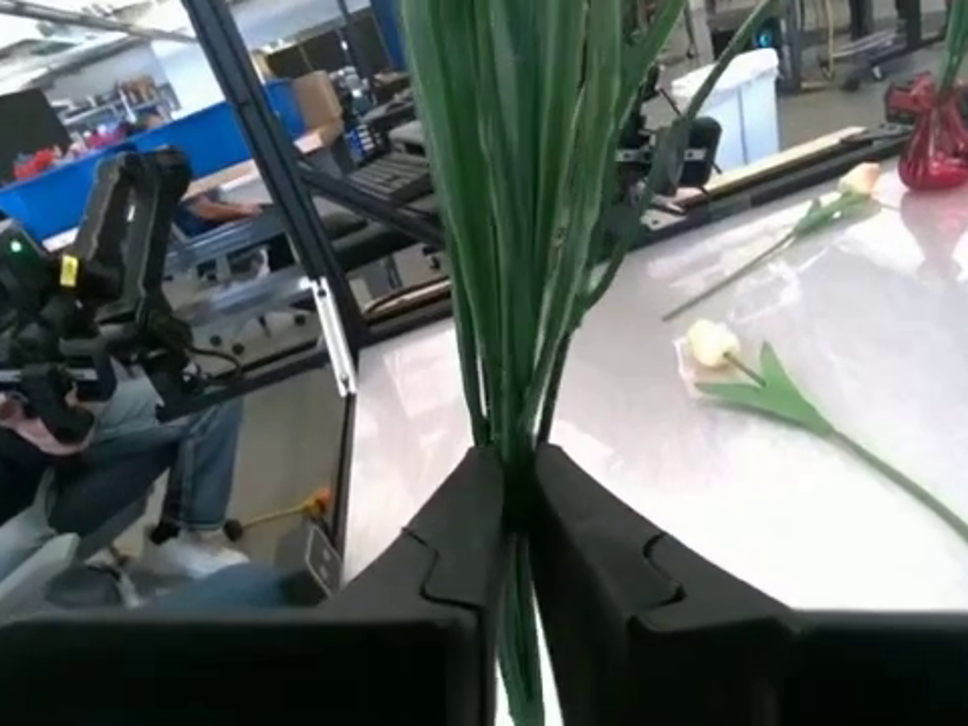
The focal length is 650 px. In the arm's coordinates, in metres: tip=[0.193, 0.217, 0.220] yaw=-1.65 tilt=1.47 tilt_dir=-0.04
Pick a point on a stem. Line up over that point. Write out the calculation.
Stem: pixel (958, 525)
Going straight down, the gripper lands at: (519, 474)
Error right in the image: about 0.186 m
Error up in the image: about 0.182 m, after correcting for the viewing angle (in raw pixels, the point is below the landing spot)
Image right, in the arm's axes = (cos(yaw), sin(yaw)) = (cos(-1.65), sin(-1.65)) = (-0.079, -0.997)
Image up, in the arm's axes = (-sin(yaw), cos(yaw)) = (0.997, -0.079)
Move = error right * image right + error up * image up = 0.186 * (-0.079, -0.997) + 0.182 * (0.997, -0.079) = (0.167, -0.200) m
Target = tip + move = (0.193, 0.217) + (0.167, -0.200) = (0.360, 0.017) m
Length of the move = sqrt(0.167^2 + (-0.200)^2) = 0.261 m
Lined up before the move (within 0.02 m)? 0.261 >= 0.02, so no
